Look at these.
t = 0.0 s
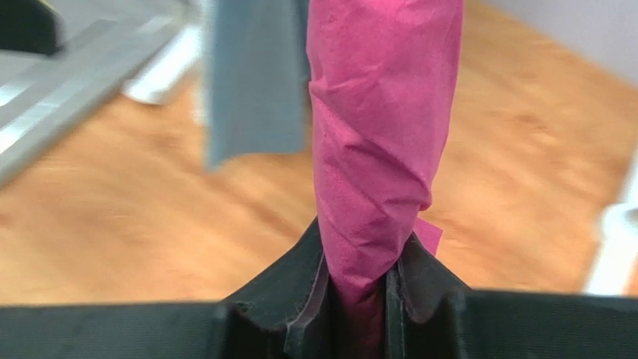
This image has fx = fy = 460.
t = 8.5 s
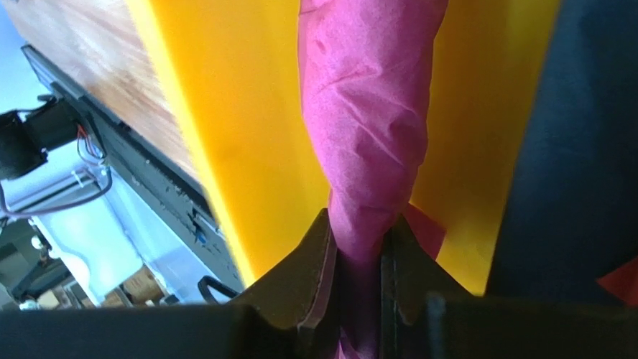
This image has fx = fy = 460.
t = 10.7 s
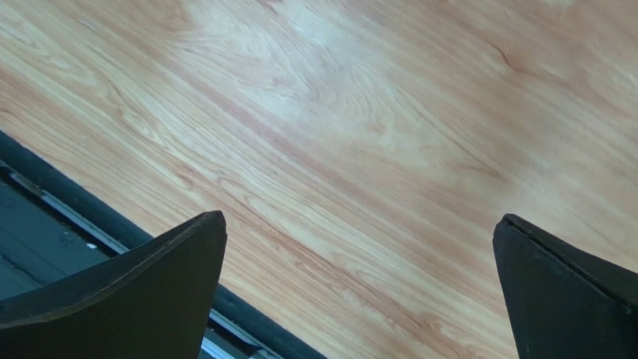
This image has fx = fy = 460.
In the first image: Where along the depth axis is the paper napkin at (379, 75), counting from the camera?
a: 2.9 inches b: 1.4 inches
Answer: a
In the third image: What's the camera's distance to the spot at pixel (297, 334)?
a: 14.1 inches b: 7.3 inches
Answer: a
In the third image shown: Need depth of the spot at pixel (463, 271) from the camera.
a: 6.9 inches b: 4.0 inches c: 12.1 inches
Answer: c
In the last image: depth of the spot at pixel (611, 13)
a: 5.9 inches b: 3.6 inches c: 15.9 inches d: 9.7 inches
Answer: d
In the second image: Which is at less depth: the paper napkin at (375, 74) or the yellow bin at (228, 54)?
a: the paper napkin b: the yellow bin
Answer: a
